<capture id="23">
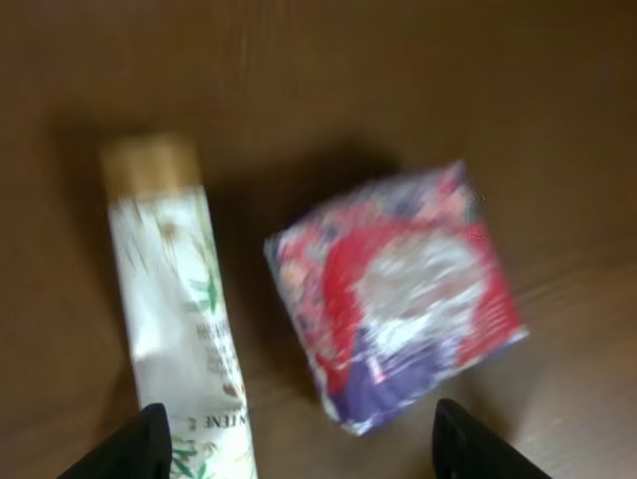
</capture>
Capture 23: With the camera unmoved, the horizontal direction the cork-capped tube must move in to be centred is right.
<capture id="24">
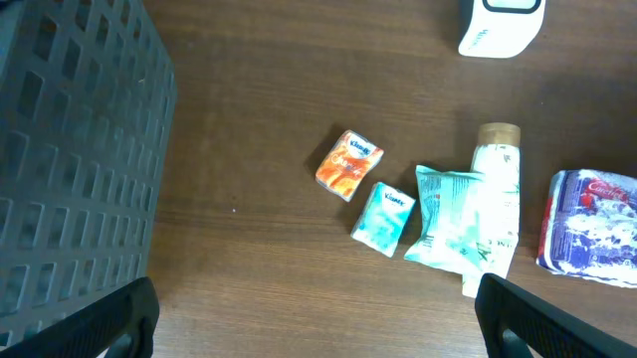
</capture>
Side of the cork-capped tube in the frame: right.
